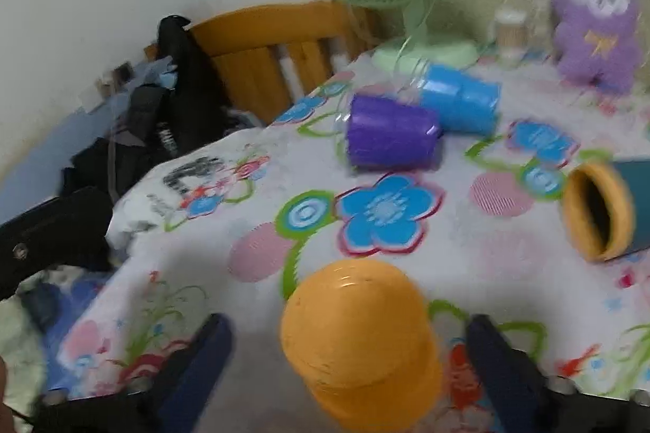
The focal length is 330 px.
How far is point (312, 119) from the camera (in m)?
0.387
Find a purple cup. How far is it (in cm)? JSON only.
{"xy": [390, 134], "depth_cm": 24.4}
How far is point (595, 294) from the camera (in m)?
0.162
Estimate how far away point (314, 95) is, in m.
0.436
